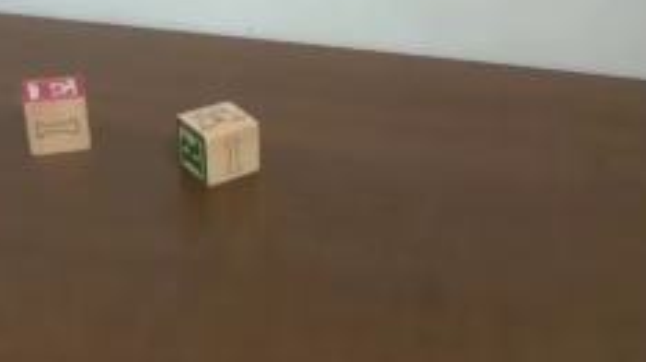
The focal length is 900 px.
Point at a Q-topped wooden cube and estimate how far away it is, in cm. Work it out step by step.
Pixel: (216, 131)
Edge pixels: (178, 143), (258, 143)
Size in pixels = 258 - 178 = 80 px
True size ≈ 4.0 cm
Depth = focal length · true size / size in pixels = 900 · 4.0 / 80 = 45.0 cm
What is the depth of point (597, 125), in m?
0.557
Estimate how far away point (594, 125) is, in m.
0.557
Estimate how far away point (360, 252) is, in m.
0.420
